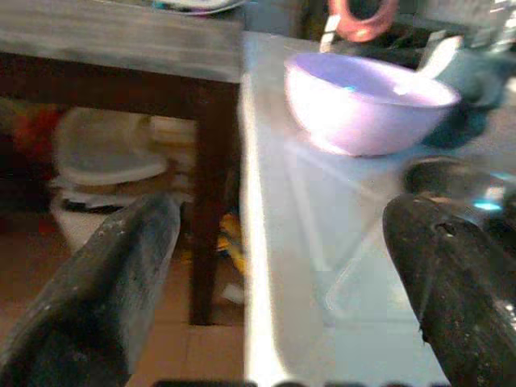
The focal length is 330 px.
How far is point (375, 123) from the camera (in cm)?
24.0
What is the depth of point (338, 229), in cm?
19.9
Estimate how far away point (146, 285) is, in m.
0.07
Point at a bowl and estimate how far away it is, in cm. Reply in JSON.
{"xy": [363, 106], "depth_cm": 23.3}
